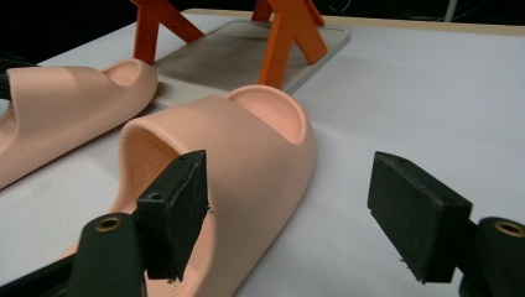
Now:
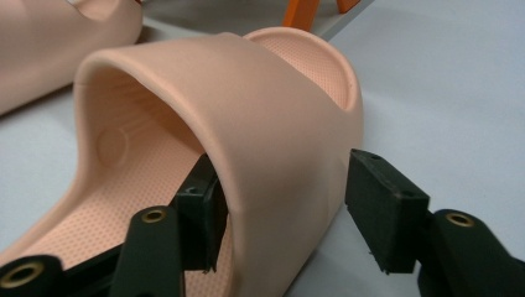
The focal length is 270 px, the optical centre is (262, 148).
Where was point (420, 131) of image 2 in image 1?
[361, 154]
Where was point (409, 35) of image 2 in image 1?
[363, 78]
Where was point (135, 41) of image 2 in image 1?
[153, 96]
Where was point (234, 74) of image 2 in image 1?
[212, 128]
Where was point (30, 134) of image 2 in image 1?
[75, 171]
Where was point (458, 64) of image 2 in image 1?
[398, 101]
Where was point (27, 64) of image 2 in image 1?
[75, 120]
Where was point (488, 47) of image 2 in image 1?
[422, 86]
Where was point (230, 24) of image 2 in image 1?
[225, 77]
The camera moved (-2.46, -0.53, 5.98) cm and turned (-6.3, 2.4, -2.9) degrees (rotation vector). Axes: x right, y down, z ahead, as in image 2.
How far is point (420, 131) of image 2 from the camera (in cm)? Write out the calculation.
In image 1: (361, 154)
Lens distortion: small
Without the rotation = (361, 154) rotated by (6.3, -2.4, 2.9) degrees = (349, 129)
Disparity in x = 349 − 420 = -71 px
Pixels from centre = 349 − 262 = 87 px
Depth = (focal length × move right − pixels from centre × move ahead) / disparity = (270 × (-2.46) − 87 × 5.98) / (-71) = (-664.2 − 520.26) / (-71) = -1184.46 / (-71) = 16.7 cm
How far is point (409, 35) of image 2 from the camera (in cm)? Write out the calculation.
In image 1: (363, 78)
Lens distortion: small
Without the rotation = (363, 78) rotated by (6.3, -2.4, 2.9) degrees = (358, 52)
Disparity in x = 358 − 409 = -51 px
Pixels from centre = 358 − 262 = 96 px
Depth = (focal length × move right − pixels from centre × move ahead) / disparity = (270 × (-2.46) − 96 × 5.98) / (-51) = (-664.2 − 574.08) / (-51) = -1238.28 / (-51) = 24.3 cm
